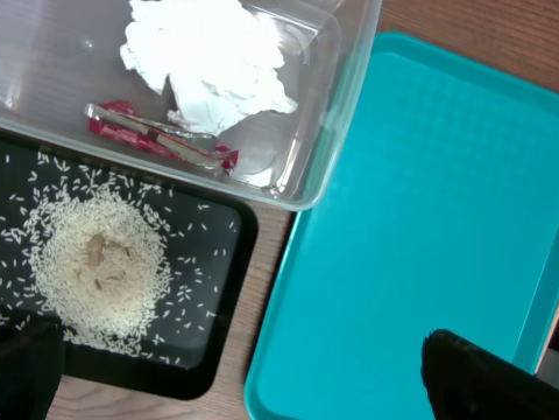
pixel of the crumpled white napkin: (203, 58)
dist the point at (501, 391) to the large teal tray at (431, 233): 35.8 centimeters
red-and-silver wrapper pixel: (158, 135)
